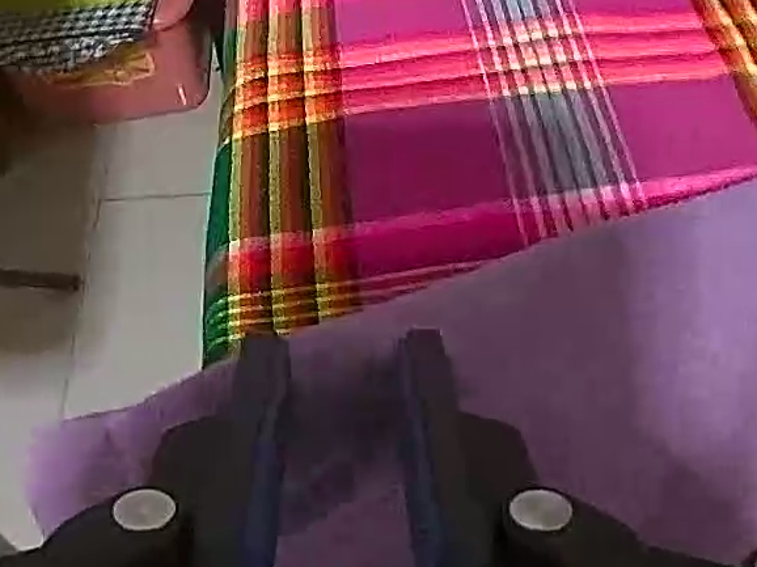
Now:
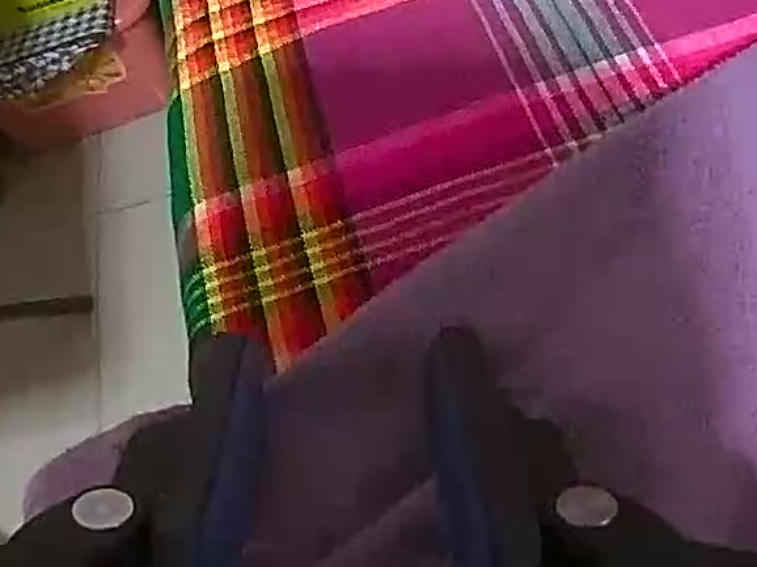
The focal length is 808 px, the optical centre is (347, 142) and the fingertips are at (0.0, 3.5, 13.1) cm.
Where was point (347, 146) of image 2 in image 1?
[366, 218]
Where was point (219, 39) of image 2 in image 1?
[273, 101]
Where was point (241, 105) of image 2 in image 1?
[283, 164]
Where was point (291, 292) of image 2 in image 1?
[299, 330]
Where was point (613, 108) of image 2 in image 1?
[589, 227]
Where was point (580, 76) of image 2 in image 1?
[568, 198]
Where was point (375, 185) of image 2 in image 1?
[383, 256]
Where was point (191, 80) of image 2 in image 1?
[244, 132]
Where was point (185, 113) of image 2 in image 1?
[233, 160]
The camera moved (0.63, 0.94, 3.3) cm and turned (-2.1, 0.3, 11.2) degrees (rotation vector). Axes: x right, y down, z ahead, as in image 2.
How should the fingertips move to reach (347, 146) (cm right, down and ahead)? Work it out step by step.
Match in image 1: (366, 218)
Lens distortion: small
With the camera's turn undone = (366, 218) rotated by (2.1, -0.3, -11.2) degrees = (373, 184)
Disparity in y = 184 - 146 = 38 px
Pixels from centre = 184 - 142 = 42 px
Depth = (focal length * move down - pixels from centre * move ahead) / disparity = (808 * 0.94 - 42 * 3.3) / 38 = (759.52 - 138.6) / 38 = 620.92 / 38 = 16.3 cm
Right of the camera = (x - centre x) * depth / focal length = (347 - 347) * 16.3 / 808 = 0.0 cm
Down from the camera = (y - centre y) * depth / focal length = (146 - 142) * 16.3 / 808 = 0.1 cm
From the fingertips = (right, down, depth) - fingertips = (0.0, 0.1, 16.3) - (0.0, 3.5, 13.1) = (0.0, -3.4, 3.2) cm
Between the fingers? no
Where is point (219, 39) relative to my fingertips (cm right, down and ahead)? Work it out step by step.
Match in image 1: (273, 101)
Lens distortion: small
With the camera's turn undone = (273, 101) rotated by (2.1, -0.3, -11.2) degrees = (259, 87)
Disparity in y = 87 - 39 = 48 px
Pixels from centre = 87 - 142 = -55 px
Depth = (focal length * move down - pixels from centre * move ahead) / disparity = (808 * 0.94 - (-55) * 3.3) / 48 = (759.52 - (-181.5)) / 48 = 941.02 / 48 = 19.6 cm
Right of the camera = (x - centre x) * depth / focal length = (219 - 347) * 19.6 / 808 = -3.1 cm
Down from the camera = (y - centre y) * depth / focal length = (39 - 142) * 19.6 / 808 = -2.5 cm
From the fingertips = (right, down, depth) - fingertips = (-3.1, -2.5, 19.6) - (0.0, 3.5, 13.1) = (-3.1, -6.0, 6.5) cm
Between the fingers? no
